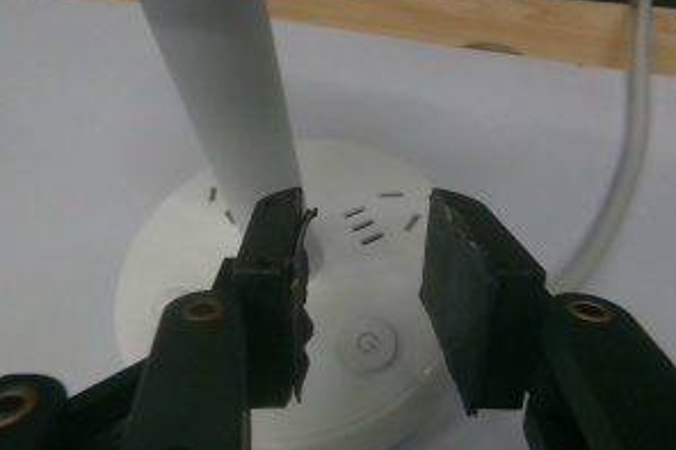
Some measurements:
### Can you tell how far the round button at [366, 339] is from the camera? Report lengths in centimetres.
about 13.9 centimetres

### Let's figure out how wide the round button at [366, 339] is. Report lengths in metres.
about 0.016 metres

